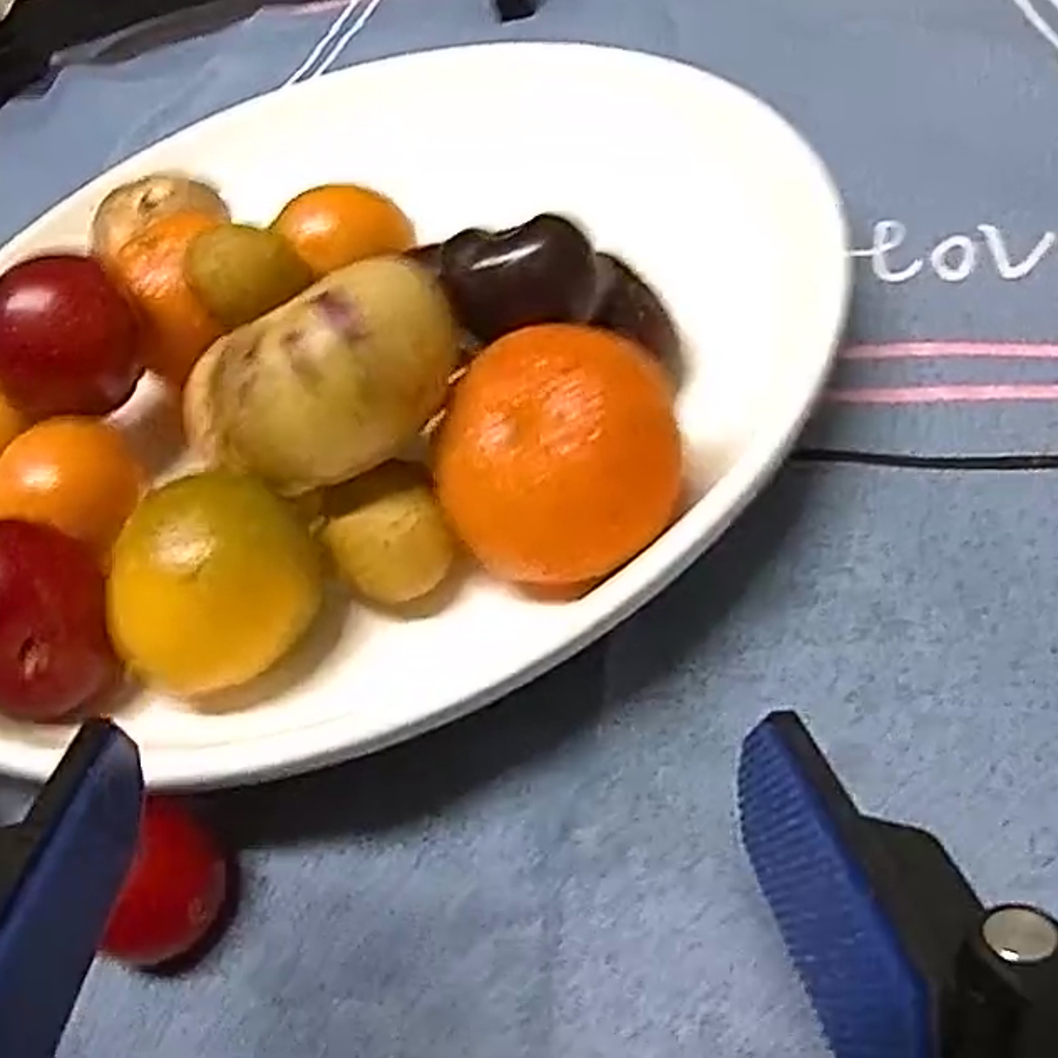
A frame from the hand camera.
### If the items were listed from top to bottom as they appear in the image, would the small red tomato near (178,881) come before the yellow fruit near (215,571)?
no

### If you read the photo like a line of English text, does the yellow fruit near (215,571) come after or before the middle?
before

